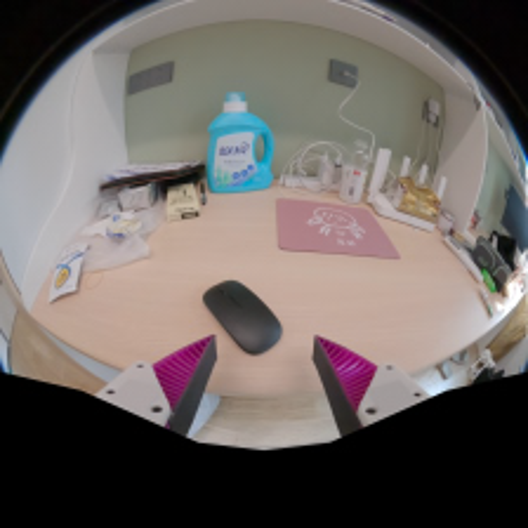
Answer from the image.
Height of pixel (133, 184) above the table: 67 millimeters
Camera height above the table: 219 millimeters
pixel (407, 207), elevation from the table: 54 millimeters
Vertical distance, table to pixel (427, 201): 91 millimeters
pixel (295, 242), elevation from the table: 0 millimeters
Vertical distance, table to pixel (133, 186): 61 millimeters
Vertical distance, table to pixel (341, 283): 0 millimeters
